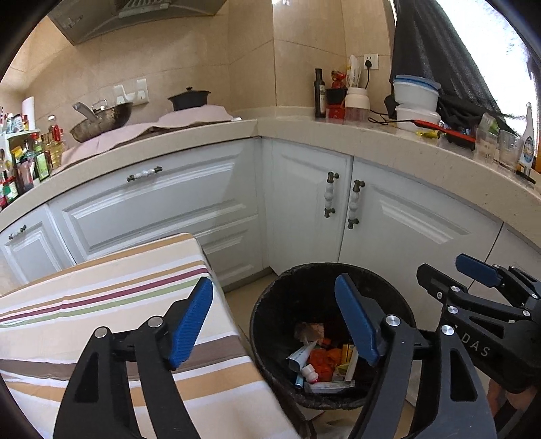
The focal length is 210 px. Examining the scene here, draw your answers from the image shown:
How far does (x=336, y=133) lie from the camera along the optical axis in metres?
0.393

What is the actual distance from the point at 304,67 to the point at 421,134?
1.946ft

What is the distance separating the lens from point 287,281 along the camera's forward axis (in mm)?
371

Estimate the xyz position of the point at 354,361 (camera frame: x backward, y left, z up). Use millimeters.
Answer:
(-318, -157, -262)

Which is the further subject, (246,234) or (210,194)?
(246,234)

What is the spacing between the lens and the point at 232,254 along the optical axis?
2.877 ft

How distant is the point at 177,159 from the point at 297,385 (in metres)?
0.675

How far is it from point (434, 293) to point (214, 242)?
77.5 centimetres

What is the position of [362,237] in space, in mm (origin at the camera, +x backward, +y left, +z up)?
(-463, -212, -26)

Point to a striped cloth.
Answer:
(101, 304)

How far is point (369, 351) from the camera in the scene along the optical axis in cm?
6.3

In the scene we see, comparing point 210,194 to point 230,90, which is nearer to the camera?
point 210,194

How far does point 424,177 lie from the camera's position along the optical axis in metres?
0.264

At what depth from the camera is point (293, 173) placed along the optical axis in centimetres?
61.7

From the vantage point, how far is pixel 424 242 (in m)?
0.318

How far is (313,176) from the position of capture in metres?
0.545

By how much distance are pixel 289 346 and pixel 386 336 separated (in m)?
0.373

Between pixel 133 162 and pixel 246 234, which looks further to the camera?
pixel 246 234
